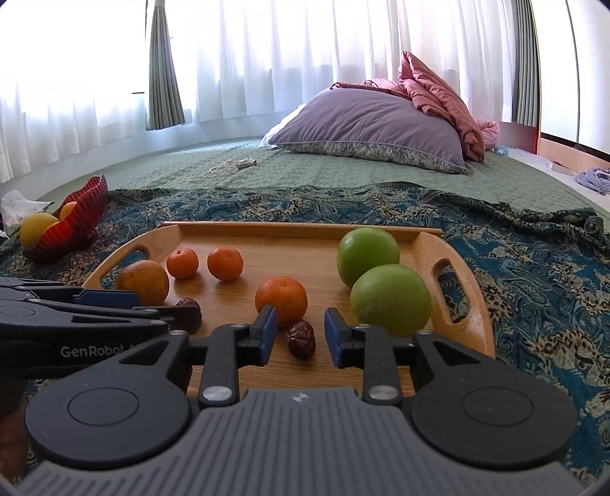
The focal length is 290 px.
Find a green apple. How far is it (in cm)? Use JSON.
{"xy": [365, 248], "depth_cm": 22.3}
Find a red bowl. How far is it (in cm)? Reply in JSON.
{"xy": [75, 233], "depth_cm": 33.7}
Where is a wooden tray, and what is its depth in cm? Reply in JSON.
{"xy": [301, 252], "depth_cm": 31.7}
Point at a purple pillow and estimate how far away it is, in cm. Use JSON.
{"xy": [354, 123], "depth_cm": 83.2}
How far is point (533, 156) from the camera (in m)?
1.041
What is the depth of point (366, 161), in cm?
80.7
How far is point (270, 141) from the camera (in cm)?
97.4
